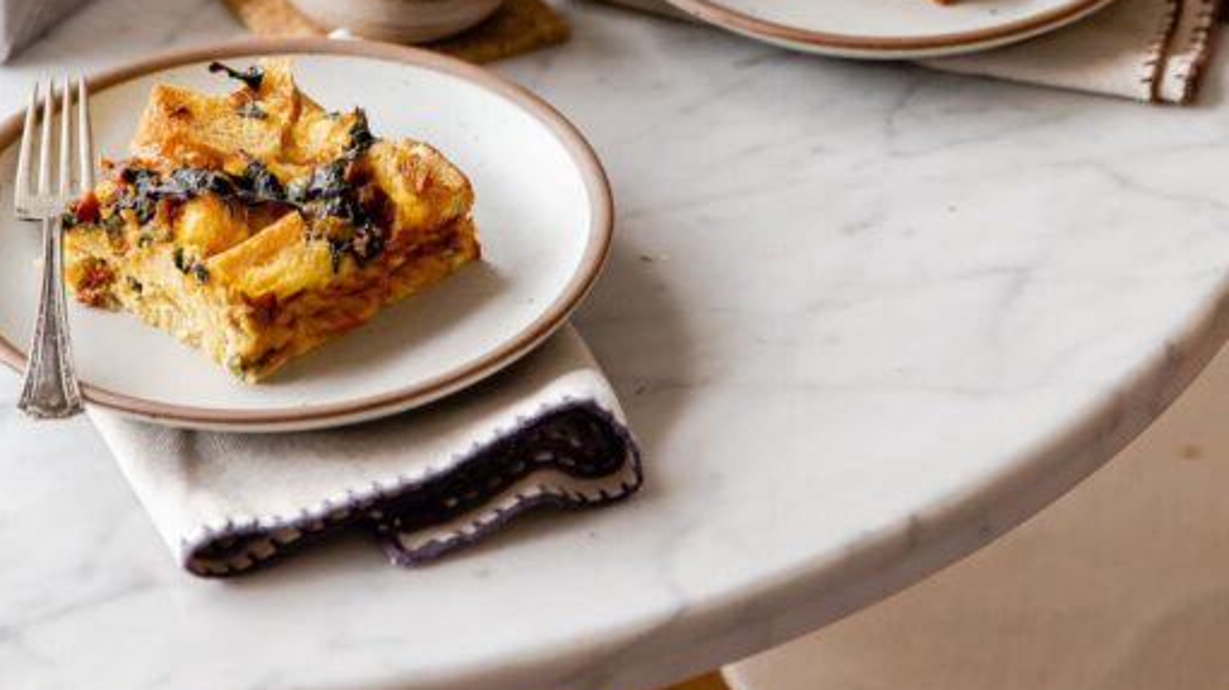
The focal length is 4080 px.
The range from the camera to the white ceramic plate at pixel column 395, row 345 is 48.4 inches.
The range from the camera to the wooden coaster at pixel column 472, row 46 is 54.7 inches.
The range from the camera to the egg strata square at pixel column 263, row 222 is 48.6 inches.
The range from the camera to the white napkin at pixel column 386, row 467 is 46.8 inches.
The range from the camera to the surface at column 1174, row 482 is 59.3 inches.
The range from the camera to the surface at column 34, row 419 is 48.0 inches.
